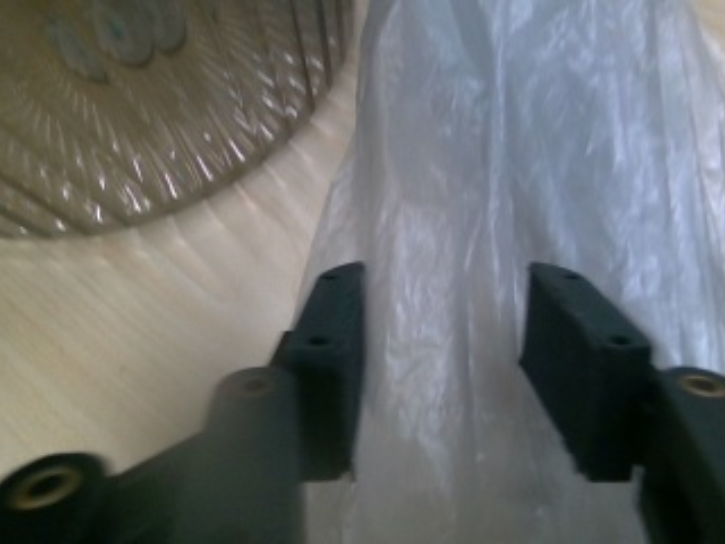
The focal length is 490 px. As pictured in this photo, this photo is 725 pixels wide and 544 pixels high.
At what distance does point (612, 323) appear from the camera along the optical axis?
0.239 ft

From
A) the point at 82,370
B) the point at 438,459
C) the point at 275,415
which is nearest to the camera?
the point at 275,415

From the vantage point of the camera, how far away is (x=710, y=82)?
0.147m

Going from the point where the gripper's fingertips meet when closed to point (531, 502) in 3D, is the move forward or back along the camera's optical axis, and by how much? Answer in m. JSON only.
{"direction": "back", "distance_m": 0.024}

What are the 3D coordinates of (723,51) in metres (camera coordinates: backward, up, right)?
(-0.157, 0.075, 0.123)

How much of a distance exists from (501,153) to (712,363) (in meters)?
0.075

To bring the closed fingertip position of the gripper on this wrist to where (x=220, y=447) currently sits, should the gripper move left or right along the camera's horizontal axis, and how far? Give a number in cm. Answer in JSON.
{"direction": "left", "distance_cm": 3.5}

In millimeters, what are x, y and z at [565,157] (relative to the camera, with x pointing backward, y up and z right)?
(-136, 33, 58)

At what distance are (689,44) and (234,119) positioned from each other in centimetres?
15.0

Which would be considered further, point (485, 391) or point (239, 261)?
point (239, 261)

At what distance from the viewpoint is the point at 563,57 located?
15.6 centimetres

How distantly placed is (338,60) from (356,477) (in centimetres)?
12.7

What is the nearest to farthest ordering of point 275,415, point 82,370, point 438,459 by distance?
1. point 275,415
2. point 438,459
3. point 82,370

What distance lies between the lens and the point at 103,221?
0.478 ft

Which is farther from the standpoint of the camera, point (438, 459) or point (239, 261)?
point (239, 261)

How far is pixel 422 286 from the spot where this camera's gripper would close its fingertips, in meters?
0.005

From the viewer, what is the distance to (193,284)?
140 millimetres

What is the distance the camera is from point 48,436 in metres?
0.128

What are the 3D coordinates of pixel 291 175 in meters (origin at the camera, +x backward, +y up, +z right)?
(-0.152, 0.029, -0.021)

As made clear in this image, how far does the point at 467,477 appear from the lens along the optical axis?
0.296 feet

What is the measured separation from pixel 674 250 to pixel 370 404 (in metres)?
0.081

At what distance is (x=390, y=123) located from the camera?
14.6cm

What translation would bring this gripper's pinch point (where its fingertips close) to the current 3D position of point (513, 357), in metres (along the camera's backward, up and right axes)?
(0.010, -0.011, 0.014)

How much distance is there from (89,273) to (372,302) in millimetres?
86

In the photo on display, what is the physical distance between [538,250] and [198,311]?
9.1 centimetres

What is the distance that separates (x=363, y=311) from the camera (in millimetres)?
92

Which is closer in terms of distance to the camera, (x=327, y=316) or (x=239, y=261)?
(x=327, y=316)
